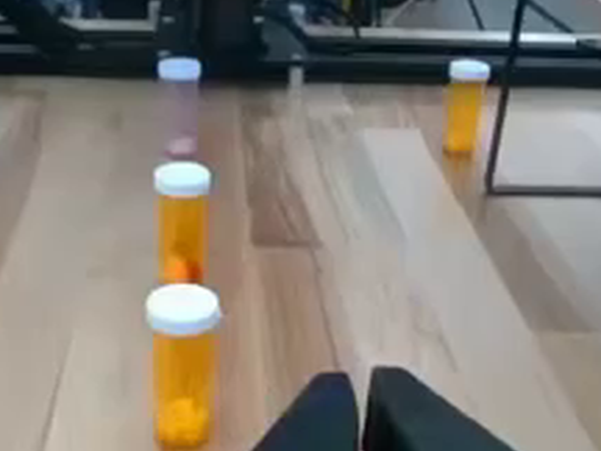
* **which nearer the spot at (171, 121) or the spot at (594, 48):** spot at (171, 121)
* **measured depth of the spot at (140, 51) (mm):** 742
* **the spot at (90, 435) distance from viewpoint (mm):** 352
